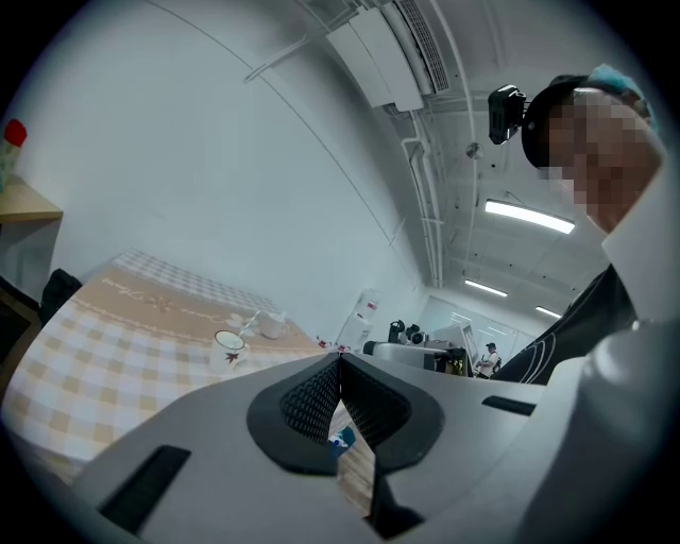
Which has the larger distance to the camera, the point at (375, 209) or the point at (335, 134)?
the point at (375, 209)
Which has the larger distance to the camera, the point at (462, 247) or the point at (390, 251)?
the point at (462, 247)
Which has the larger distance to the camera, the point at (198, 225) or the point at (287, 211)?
the point at (287, 211)
